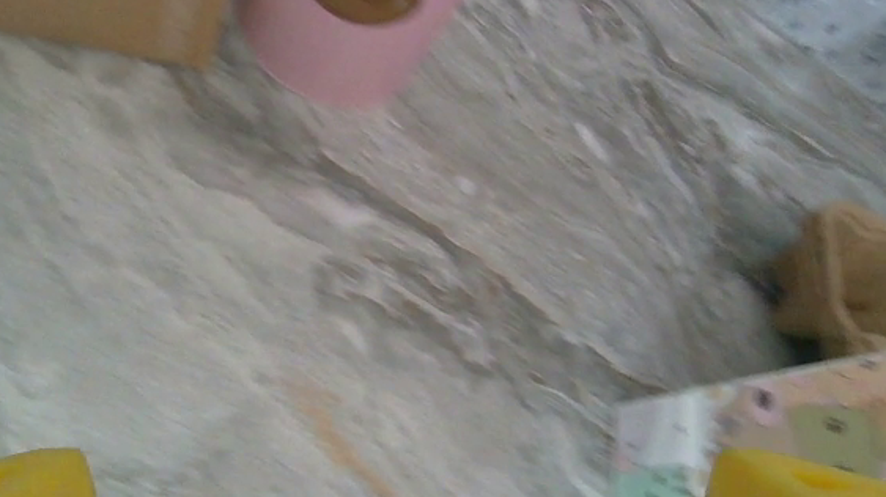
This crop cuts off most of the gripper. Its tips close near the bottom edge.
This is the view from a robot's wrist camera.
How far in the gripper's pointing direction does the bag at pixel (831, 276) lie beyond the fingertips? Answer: 10.6in
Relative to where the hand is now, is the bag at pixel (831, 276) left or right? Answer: right
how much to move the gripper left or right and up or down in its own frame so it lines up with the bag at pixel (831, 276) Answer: 10.6in to the right, 4.1in down
